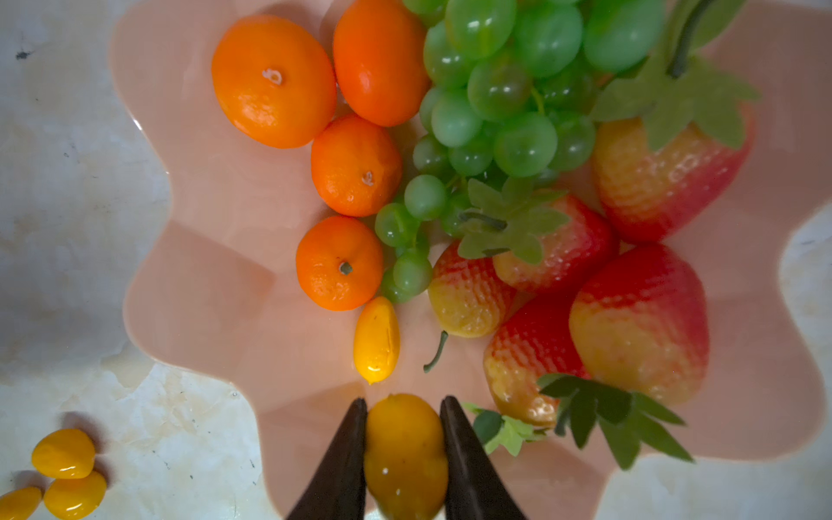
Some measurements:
Jaw opening for the small yellow-orange oval fruit at <377, 343>? In cm, please. Tell me briefly.
Looks like 2.2 cm.
